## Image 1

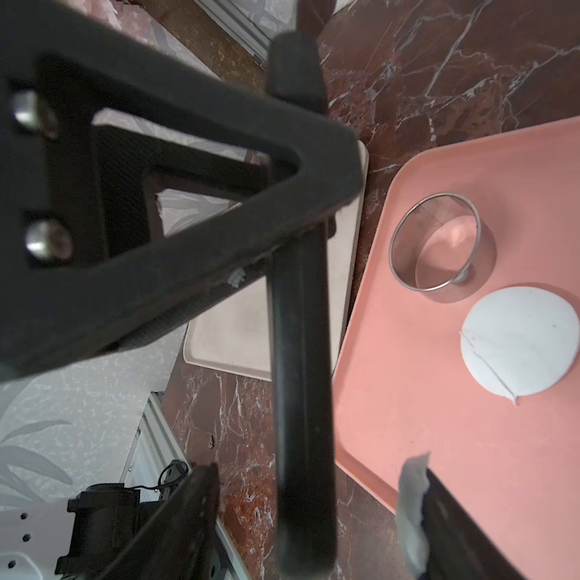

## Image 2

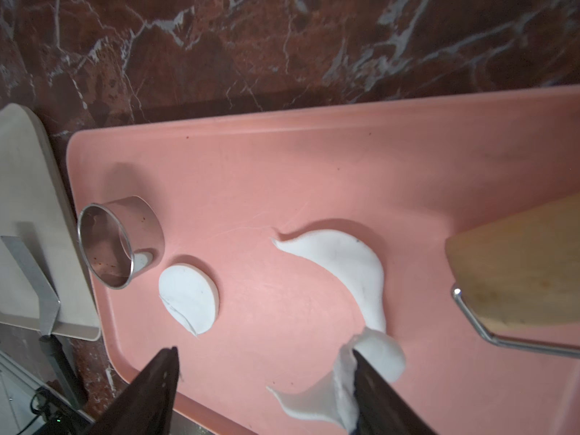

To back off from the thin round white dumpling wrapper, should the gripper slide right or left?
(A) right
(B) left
A
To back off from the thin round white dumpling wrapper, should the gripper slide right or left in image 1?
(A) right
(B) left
B
